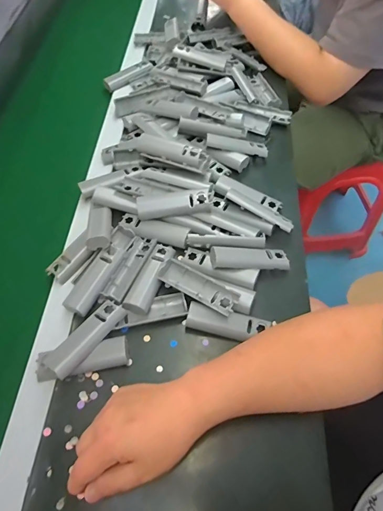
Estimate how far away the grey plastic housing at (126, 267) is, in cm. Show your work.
Opposite edges: (146, 239), (110, 300)
Actual size ≈ 9.3 cm
Size in the image = √((146 − 110)² + (300 − 239)²) = 71 px
Focal length ≈ 360 px
Depth = focal length × actual size ÷ size in the image = 360 × 9.3 ÷ 71 = 47.2 cm
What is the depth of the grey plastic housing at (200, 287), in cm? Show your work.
Opposite edges: (162, 267), (233, 306)
Actual size ≈ 10.2 cm
Size in the image = √((233 − 162)² + (306 − 267)²) = 81 px
Depth = focal length × actual size ÷ size in the image = 360 × 10.2 ÷ 81 = 45.3 cm
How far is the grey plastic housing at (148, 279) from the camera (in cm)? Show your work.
Opposite edges: (165, 246), (132, 312)
Actual size ≈ 9.7 cm
Size in the image = √((165 − 132)² + (312 − 246)²) = 74 px
Depth = focal length × actual size ÷ size in the image = 360 × 9.7 ÷ 74 = 47.2 cm
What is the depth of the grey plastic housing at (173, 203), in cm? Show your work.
Opposite edges: (136, 209), (211, 199)
Actual size ≈ 10.6 cm
Size in the image = √((211 − 136)² + (209 − 199)²) = 76 px
Depth = focal length × actual size ÷ size in the image = 360 × 10.6 ÷ 76 = 50.2 cm
